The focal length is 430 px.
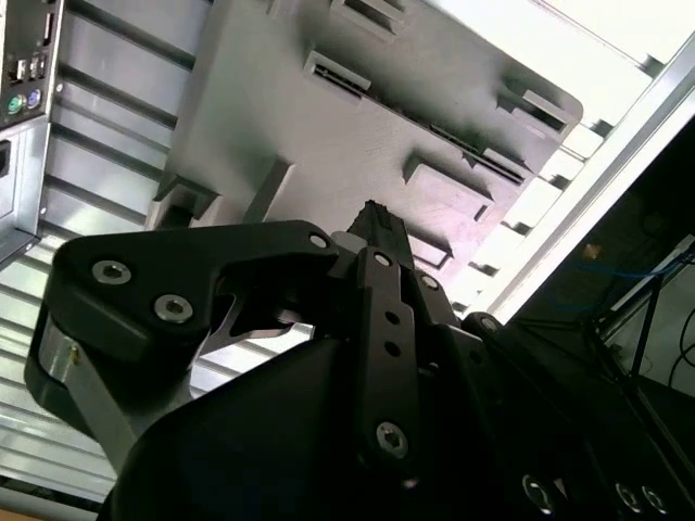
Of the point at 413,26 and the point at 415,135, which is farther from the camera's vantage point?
the point at 415,135

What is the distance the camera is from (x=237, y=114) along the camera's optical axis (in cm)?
26.3

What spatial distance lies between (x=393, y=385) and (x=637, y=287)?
118.5cm

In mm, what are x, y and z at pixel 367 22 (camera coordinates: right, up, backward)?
(11, 117, -212)

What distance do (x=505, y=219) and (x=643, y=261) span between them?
106.9 centimetres

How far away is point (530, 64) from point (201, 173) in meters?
0.213

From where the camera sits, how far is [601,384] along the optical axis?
1.375 meters

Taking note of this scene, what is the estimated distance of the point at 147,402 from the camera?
0.071m

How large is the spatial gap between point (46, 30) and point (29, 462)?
47.1 cm

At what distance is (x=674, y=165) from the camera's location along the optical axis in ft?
3.495

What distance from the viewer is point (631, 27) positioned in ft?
0.769

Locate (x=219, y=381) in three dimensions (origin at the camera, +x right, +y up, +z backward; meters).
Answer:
(-0.117, -0.116, -0.399)

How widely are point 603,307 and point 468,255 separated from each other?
112.0 cm

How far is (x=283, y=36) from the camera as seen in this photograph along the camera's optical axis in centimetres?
23.9

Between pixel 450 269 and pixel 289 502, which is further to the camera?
pixel 450 269

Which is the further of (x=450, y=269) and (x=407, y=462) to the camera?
(x=450, y=269)

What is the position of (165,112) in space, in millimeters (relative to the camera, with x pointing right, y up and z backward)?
(-115, 92, -272)

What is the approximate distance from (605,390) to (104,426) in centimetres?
163.0

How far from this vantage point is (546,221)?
0.299 m

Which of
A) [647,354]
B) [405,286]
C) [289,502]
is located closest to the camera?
[289,502]

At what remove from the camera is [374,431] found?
6.6cm

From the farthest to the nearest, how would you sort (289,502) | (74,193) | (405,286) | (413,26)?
(74,193) → (413,26) → (405,286) → (289,502)

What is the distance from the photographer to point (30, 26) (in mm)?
215
